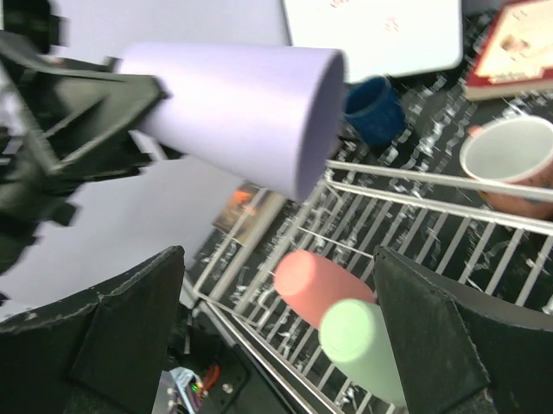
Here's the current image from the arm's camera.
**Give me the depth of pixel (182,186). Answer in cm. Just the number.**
76.9

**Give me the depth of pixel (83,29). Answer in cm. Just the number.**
60.4

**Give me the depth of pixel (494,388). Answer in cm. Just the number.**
6.5

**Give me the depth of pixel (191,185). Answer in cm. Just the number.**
78.0

